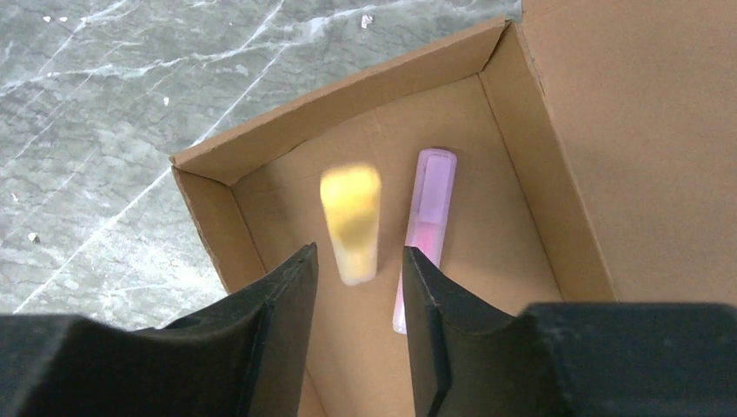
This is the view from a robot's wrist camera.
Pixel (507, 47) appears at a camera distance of 19.8 centimetres.
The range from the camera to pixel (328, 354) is 25.6 centimetres.
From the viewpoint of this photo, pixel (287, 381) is 9.7 centimetres away.
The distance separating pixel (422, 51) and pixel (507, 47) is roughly 5.1 centimetres.
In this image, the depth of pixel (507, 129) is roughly 23.6 centimetres.
